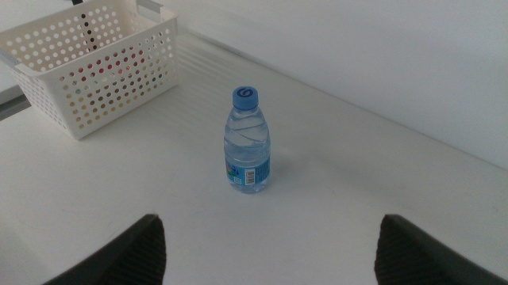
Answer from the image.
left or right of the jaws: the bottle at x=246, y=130 Left.
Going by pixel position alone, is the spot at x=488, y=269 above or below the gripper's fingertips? Below.
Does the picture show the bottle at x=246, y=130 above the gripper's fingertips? Yes.
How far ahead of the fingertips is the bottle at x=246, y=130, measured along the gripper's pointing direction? About 318 mm.
